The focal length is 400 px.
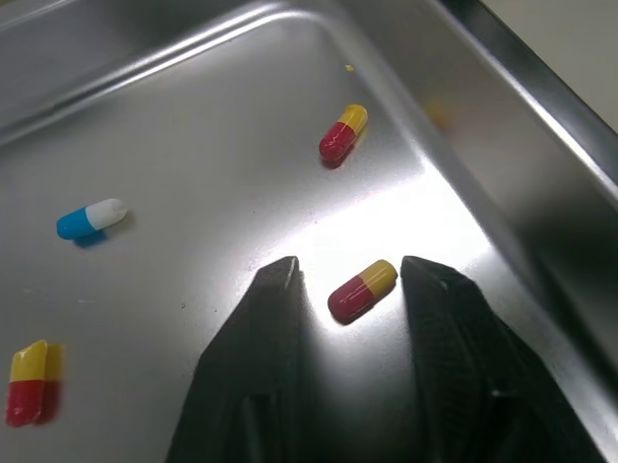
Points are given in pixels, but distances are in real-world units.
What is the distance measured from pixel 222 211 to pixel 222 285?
22 mm

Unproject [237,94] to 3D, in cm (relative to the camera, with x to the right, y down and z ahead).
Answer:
(-2.3, -4.5, 13.1)

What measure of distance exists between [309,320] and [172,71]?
9.9cm

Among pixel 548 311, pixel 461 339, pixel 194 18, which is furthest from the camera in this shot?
pixel 194 18

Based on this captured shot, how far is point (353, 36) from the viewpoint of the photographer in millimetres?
125

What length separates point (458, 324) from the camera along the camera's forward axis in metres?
0.068

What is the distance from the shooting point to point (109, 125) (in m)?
0.134

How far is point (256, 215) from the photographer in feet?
0.372

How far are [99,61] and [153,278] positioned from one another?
79mm

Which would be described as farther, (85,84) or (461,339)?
(85,84)

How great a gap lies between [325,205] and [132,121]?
0.240 ft

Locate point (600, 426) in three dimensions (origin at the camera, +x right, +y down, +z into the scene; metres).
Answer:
(0.061, 0.041, 0.082)

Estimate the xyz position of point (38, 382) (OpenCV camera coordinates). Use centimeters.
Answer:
(-6.8, 3.8, 10.2)

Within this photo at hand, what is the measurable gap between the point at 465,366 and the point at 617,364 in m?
0.045

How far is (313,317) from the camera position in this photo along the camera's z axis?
10.1cm

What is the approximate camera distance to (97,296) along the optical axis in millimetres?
111

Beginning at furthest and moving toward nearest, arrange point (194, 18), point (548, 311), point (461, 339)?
point (194, 18) > point (548, 311) > point (461, 339)

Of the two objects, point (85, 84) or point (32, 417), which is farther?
point (85, 84)

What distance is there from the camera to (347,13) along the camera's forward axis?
0.416 ft

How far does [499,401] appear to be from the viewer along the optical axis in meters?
0.057

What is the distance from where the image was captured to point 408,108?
0.115m

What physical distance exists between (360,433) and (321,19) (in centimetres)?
12.3

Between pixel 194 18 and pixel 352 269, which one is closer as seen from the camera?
pixel 352 269
